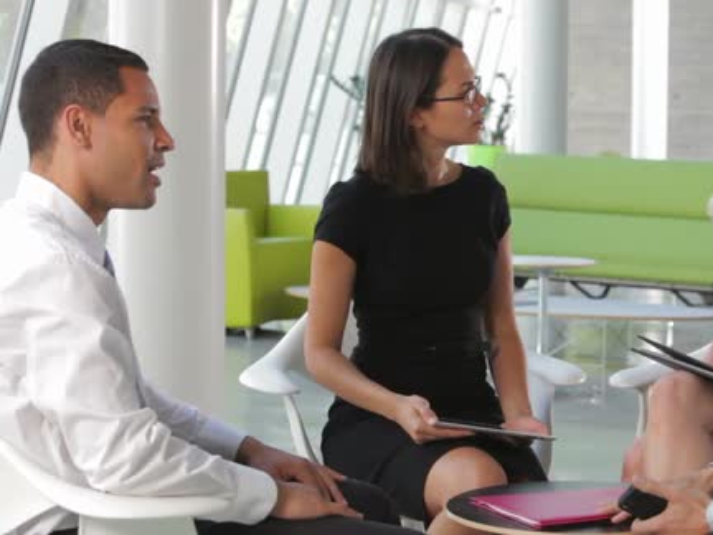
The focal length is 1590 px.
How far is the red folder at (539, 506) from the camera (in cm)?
276.8
